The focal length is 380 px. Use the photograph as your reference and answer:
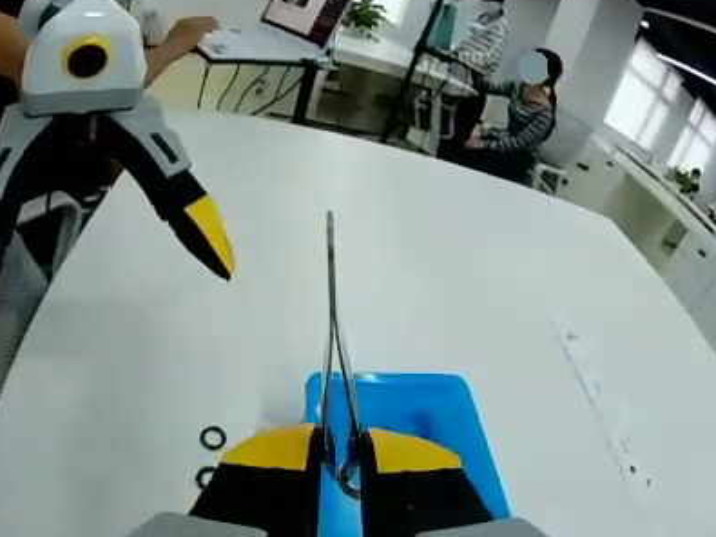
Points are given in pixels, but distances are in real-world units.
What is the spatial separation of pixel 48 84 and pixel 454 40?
1.894 metres

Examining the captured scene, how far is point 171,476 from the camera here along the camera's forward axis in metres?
0.200

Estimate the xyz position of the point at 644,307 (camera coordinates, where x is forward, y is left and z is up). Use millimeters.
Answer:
(616, -582, -84)

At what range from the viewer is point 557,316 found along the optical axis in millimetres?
483

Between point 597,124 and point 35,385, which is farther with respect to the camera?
point 597,124

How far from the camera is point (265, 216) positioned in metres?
0.443

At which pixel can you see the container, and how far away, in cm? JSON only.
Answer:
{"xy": [461, 439], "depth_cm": 25.6}

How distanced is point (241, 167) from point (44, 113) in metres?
0.369

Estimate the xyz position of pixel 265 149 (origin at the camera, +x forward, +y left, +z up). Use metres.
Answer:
(0.582, 0.148, 0.191)

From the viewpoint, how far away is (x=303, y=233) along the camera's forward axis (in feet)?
1.454

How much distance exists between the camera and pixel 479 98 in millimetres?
2251

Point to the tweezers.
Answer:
(332,303)

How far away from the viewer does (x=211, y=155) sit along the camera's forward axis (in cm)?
51.8

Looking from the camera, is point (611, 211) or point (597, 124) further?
point (597, 124)

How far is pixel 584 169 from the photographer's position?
3069mm

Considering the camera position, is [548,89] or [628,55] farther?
[628,55]

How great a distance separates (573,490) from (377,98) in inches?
111.50

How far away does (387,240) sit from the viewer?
0.487 meters

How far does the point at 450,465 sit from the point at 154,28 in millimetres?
4625
